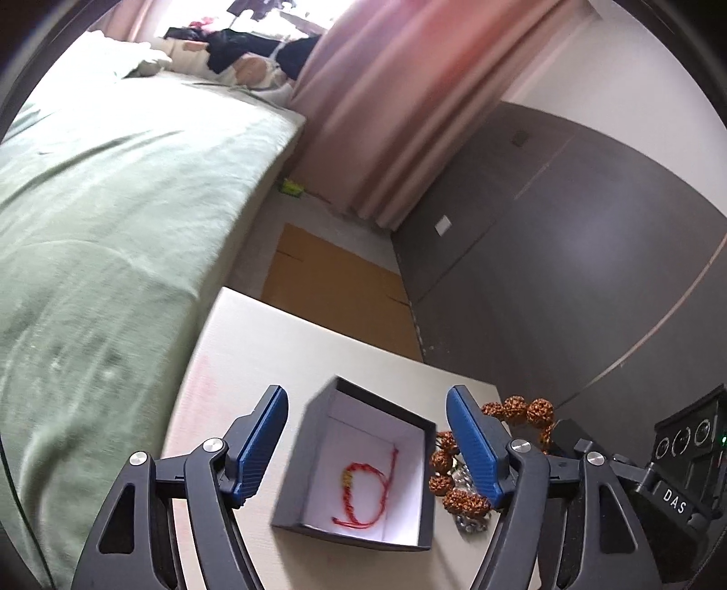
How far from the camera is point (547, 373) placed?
0.652m

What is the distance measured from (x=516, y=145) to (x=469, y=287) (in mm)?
742

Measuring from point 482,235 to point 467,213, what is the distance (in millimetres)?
187

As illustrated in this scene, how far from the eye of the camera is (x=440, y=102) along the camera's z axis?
1124 millimetres

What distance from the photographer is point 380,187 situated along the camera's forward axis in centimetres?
146.9

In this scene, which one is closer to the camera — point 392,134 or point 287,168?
point 392,134

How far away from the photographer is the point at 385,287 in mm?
1353

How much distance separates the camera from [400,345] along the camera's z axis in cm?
112.4

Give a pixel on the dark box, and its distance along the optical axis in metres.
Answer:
(400, 425), 0.234 metres

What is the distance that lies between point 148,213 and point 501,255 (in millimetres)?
1045

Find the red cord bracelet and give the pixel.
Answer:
(364, 495)

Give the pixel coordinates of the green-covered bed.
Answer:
[114, 204]

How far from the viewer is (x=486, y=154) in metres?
1.159

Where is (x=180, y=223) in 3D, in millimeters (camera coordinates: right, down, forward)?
(-236, -117, 286)

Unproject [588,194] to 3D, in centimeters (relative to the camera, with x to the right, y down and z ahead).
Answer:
(74.4, -40.3, 64.3)

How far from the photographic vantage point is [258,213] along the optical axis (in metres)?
1.175

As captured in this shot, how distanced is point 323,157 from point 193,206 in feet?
4.076

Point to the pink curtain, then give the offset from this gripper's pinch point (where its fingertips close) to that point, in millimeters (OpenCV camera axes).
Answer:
(409, 91), offset (224, -1161, 934)

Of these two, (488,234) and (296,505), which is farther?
(488,234)

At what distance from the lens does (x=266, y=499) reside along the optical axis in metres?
0.164

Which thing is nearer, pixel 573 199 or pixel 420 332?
pixel 573 199
